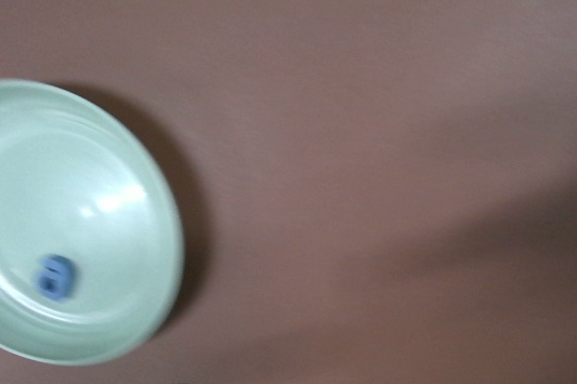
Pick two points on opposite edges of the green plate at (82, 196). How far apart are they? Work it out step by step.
Real span ≈ 18.7 cm
Edge pixels: (87, 102), (87, 363)
Apparent span = 363 - 102 = 261 px
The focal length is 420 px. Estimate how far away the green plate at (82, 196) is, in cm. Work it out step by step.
Depth = focal length * real span / apparent span = 420 * 18.7 / 261 = 30.1 cm
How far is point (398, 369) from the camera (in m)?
0.324
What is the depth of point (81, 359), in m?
0.312
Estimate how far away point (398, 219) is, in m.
0.296
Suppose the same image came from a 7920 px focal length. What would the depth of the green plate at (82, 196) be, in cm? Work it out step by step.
Depth = focal length * real span / apparent span = 7920 * 18.7 / 261 = 567.4 cm
